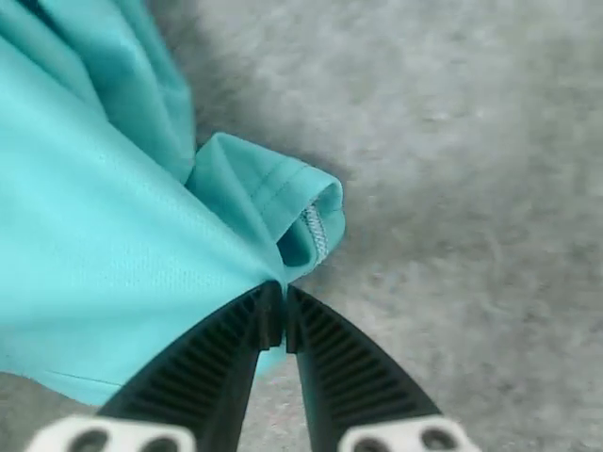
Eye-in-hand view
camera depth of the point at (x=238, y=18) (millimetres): 149
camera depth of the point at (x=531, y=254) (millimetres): 181
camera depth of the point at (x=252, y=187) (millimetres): 147
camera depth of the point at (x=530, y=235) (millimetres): 178
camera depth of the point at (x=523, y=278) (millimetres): 184
